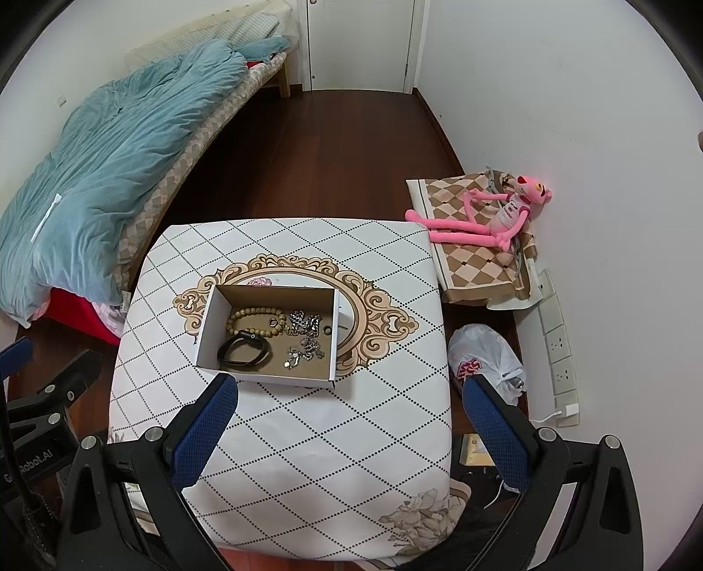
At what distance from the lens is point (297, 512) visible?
10.73 inches

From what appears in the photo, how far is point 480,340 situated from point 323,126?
1.534 m

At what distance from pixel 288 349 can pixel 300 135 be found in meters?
1.497

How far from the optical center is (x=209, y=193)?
117.0 centimetres

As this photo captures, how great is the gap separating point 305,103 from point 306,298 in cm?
200.5

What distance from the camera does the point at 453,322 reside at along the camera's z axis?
0.852 meters

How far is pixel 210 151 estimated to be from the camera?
1359mm

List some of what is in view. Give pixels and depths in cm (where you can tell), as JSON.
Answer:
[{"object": "diamond-patterned table", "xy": [333, 431], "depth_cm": 32.9}, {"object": "shallow cardboard box", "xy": [207, 334], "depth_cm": 32.4}, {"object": "pink plush toy", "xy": [492, 216]}, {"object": "black band", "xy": [242, 351]}, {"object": "teal duvet", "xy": [106, 167]}, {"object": "wooden bead bracelet", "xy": [256, 312]}]

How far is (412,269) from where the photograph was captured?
17.48 inches

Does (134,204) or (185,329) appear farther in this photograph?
(134,204)

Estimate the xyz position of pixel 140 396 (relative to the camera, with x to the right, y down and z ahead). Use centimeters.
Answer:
(-34.6, 16.3, 32.7)

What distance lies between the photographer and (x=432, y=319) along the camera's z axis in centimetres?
40.3

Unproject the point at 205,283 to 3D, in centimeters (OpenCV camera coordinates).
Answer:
(-25.1, -2.7, 42.7)

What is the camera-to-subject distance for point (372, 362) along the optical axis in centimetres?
37.3

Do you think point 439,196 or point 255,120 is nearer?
point 439,196

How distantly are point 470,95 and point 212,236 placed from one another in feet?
4.181

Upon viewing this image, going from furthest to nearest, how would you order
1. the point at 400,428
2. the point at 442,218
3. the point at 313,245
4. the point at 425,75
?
the point at 425,75 → the point at 442,218 → the point at 313,245 → the point at 400,428

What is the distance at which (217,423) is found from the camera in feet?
0.287
